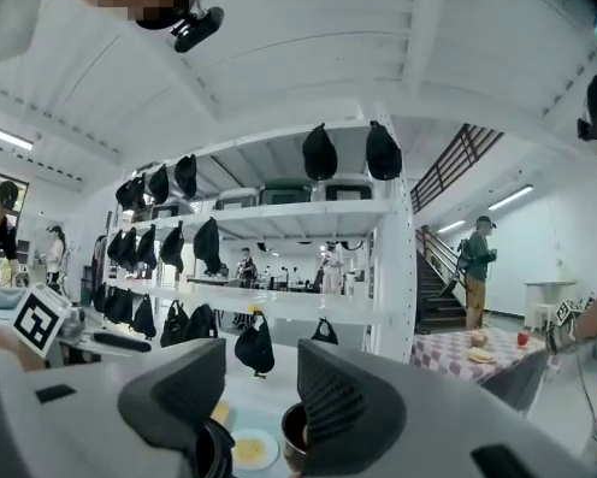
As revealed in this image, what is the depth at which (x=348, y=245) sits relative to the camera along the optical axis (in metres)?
1.337

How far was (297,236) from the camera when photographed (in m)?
1.320

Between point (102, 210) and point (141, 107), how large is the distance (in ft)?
10.296

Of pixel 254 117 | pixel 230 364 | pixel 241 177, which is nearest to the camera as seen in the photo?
pixel 230 364

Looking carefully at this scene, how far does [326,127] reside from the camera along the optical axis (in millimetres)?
812

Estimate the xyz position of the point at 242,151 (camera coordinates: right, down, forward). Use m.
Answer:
(-0.315, -0.527, 0.991)

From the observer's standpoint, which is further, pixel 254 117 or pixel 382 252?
pixel 254 117

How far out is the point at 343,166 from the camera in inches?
44.23

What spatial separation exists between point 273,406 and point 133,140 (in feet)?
10.605

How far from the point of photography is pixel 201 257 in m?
0.708

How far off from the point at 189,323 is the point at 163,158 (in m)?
2.473

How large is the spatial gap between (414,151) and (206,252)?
477.3cm

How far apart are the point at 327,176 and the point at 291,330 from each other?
112.14 inches

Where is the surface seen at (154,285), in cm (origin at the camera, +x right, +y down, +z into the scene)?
(-88.0, 28.3, 87.9)

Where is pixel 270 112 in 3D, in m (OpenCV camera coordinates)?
(-0.222, -1.182, 1.511)

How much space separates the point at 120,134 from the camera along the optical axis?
156.2 centimetres

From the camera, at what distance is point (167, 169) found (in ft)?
3.227

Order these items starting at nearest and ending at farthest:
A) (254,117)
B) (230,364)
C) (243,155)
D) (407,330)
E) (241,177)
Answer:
(407,330), (230,364), (243,155), (241,177), (254,117)

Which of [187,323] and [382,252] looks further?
[382,252]

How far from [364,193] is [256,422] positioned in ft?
3.474

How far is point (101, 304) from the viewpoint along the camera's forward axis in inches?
31.73

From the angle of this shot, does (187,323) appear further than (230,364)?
No

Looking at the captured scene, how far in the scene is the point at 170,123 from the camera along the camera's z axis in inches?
65.28
